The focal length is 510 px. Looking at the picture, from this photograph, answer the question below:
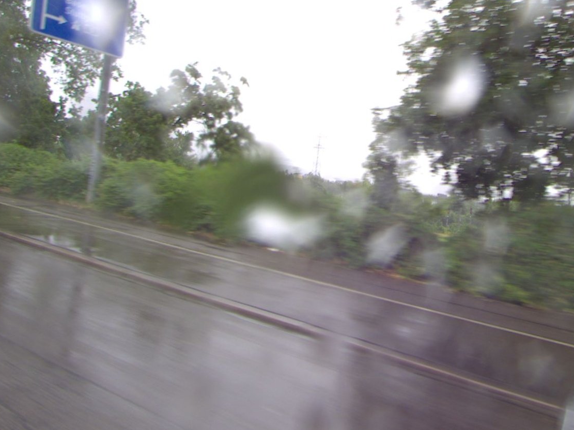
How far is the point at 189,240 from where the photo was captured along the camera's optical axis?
11688mm

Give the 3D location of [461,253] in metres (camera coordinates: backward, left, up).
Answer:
(-9.26, -3.28, -0.70)

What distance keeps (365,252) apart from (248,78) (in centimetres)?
1865

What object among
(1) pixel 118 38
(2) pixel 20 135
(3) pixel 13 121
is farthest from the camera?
(3) pixel 13 121

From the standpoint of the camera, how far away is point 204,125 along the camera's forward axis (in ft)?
87.2

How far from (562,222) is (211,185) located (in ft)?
28.0

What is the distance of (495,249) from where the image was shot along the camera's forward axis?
350 inches

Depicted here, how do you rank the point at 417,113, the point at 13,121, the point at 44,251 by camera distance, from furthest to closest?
the point at 13,121 → the point at 417,113 → the point at 44,251

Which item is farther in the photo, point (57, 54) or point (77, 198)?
point (57, 54)

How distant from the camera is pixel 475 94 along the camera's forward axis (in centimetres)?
1011

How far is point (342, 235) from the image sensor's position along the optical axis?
34.7 feet

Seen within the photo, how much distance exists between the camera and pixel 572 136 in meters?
11.5

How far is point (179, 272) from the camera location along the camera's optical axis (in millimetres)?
14085

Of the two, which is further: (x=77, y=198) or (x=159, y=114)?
(x=159, y=114)

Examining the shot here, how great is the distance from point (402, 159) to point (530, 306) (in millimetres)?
9447

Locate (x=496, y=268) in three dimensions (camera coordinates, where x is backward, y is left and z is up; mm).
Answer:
(-8582, -3684, -914)

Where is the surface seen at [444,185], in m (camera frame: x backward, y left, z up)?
(-12.67, -4.03, 0.73)

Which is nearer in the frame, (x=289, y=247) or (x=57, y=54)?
(x=289, y=247)

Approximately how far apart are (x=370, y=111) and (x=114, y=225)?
6554mm

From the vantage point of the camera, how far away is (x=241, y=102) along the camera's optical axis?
86.8 ft

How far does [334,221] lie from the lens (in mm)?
10924

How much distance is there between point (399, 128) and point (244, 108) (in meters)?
15.9

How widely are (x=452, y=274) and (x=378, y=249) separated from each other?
168 cm
